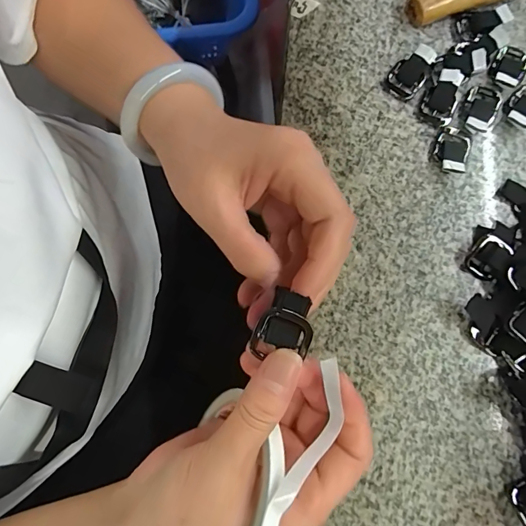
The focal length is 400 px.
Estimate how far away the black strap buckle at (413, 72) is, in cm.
29.8
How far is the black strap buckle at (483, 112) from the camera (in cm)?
29.6
